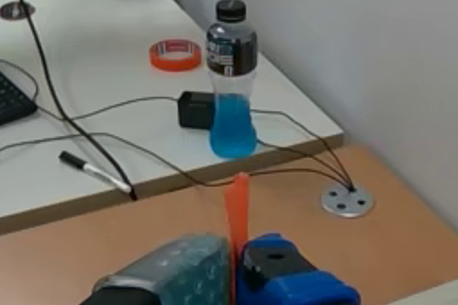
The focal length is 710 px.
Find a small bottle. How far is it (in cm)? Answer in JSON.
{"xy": [230, 45], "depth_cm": 91.4}
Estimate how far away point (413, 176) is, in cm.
99.9
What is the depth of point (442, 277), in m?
0.872
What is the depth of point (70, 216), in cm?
94.0
